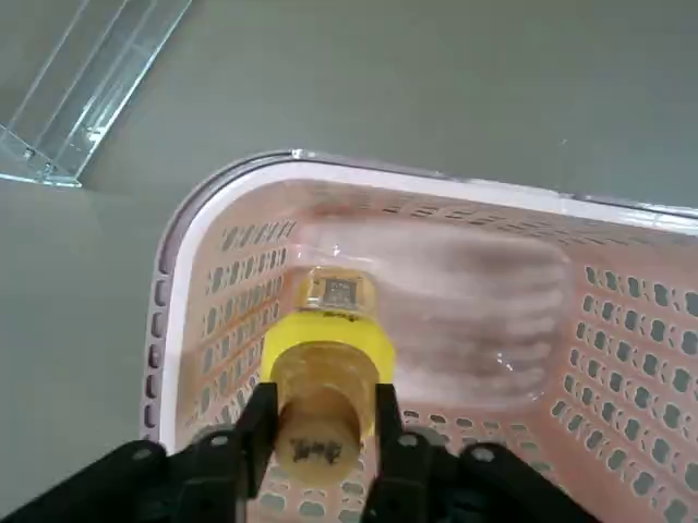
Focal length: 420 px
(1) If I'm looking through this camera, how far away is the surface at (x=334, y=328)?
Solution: ~7.5 inches
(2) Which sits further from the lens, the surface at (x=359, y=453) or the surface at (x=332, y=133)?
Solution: the surface at (x=332, y=133)
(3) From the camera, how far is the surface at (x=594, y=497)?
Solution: ~10.0 inches
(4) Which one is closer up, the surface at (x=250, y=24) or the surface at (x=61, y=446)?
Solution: the surface at (x=250, y=24)
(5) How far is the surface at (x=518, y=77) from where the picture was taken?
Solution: ~13.1 inches
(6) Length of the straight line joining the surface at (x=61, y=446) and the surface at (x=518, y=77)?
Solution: ~20.2 inches
